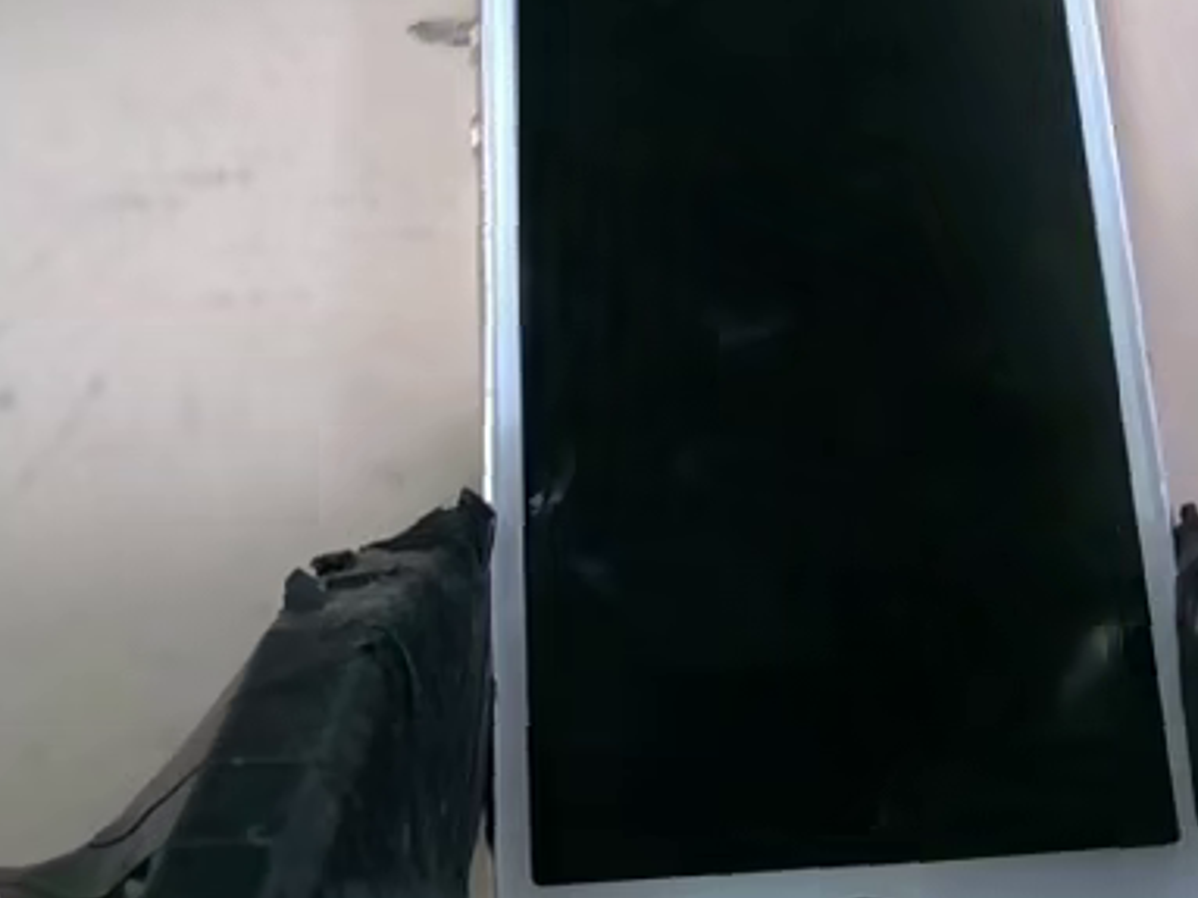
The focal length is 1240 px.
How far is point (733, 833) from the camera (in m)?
0.091
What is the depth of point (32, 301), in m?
0.108
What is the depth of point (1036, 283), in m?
0.103
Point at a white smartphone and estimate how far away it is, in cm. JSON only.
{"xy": [849, 802], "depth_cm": 9.1}
